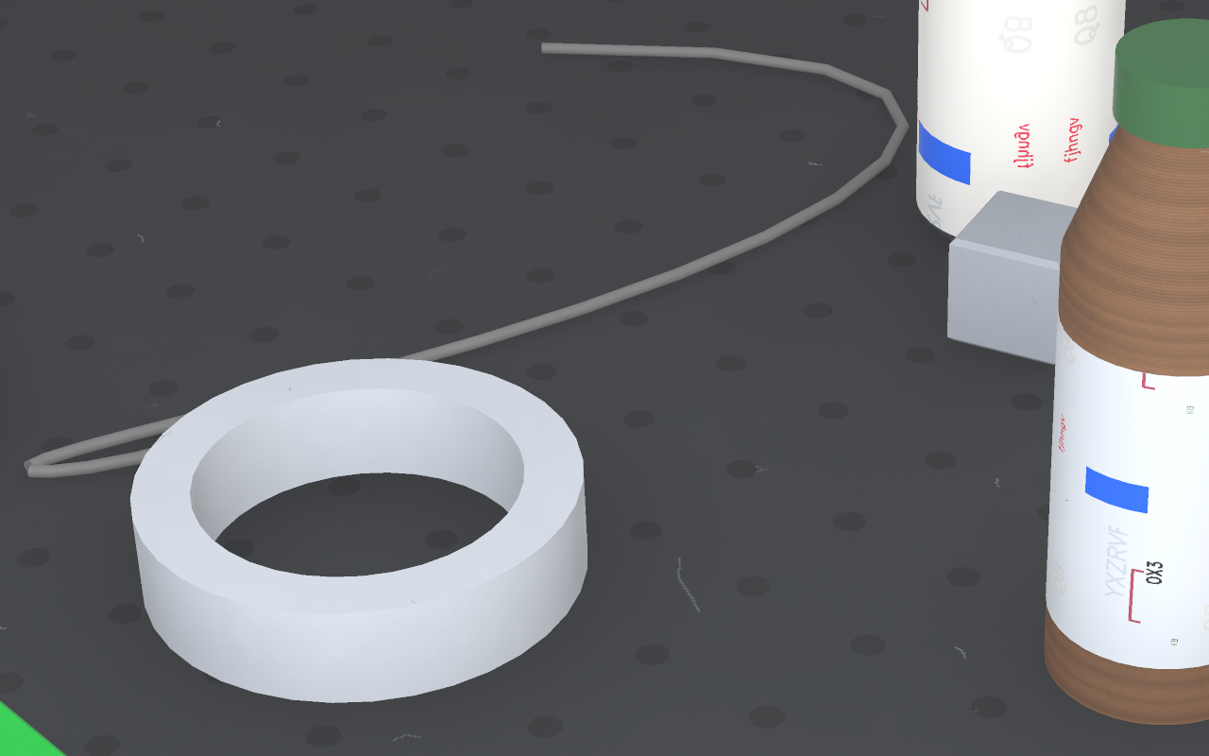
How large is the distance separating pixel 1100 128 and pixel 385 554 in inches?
8.88

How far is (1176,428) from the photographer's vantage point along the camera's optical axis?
2.148 ft

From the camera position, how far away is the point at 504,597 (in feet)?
2.341

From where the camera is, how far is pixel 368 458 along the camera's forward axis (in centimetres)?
78.6

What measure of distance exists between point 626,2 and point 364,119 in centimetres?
10.4

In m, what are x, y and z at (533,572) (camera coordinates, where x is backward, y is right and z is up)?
(-0.718, -0.016, -0.043)

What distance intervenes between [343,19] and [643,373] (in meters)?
0.226

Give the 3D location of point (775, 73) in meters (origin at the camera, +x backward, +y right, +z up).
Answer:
(-0.957, 0.050, 0.089)

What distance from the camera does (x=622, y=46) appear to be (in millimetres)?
968

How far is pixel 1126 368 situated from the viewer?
65.2 centimetres

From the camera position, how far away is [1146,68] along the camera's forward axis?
24.87 inches

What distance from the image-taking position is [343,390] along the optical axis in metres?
0.775

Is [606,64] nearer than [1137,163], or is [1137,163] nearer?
[1137,163]

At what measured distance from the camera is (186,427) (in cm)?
76.4

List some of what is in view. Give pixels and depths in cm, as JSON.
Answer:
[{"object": "cube", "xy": [1009, 277], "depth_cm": 80.9}]

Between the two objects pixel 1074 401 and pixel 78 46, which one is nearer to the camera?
pixel 1074 401

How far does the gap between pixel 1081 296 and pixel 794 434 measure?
6.04 inches

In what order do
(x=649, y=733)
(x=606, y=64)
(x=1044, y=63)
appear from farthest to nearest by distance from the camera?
1. (x=606, y=64)
2. (x=1044, y=63)
3. (x=649, y=733)
